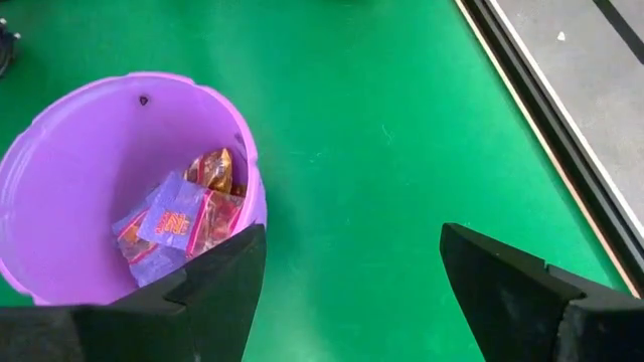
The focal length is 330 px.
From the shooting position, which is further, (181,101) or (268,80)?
(268,80)

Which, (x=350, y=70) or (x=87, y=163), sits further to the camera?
(x=350, y=70)

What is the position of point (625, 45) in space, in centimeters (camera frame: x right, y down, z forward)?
(135.5, -62.2, 148.0)

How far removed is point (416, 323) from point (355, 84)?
0.895 feet

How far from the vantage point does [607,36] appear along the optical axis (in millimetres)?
1499

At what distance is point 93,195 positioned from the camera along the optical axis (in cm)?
29.2

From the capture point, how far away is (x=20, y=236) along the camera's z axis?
0.718 feet

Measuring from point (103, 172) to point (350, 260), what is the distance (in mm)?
247

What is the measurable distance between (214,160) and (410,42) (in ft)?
0.935

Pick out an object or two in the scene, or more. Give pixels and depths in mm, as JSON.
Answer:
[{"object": "purple bucket", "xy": [102, 132], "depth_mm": 272}]

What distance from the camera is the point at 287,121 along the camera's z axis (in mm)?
383

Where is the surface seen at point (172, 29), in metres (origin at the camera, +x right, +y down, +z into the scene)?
(-0.207, -0.201, 0.429)

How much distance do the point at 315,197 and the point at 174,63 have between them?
25.2 centimetres

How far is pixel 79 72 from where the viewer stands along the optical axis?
409mm

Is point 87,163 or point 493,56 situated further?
point 493,56

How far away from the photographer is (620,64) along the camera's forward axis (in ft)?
4.745

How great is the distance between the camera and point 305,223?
0.344m

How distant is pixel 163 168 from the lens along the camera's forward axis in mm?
337
